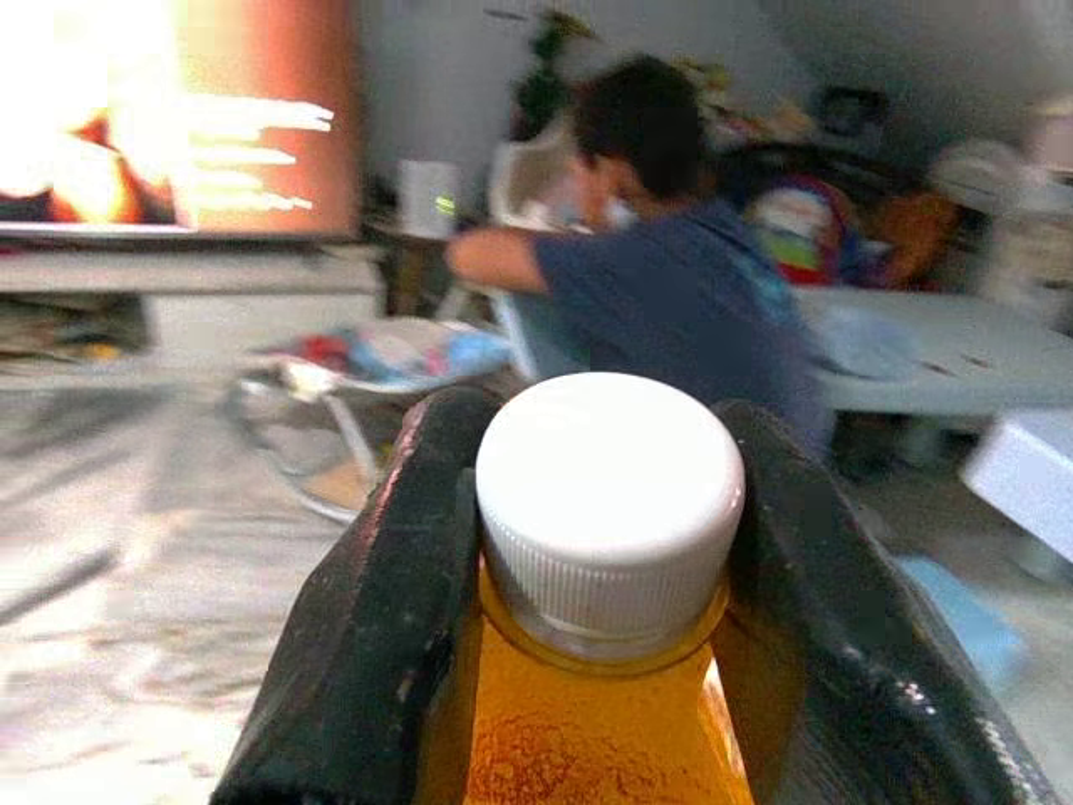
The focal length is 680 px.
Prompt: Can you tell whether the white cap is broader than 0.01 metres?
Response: Yes

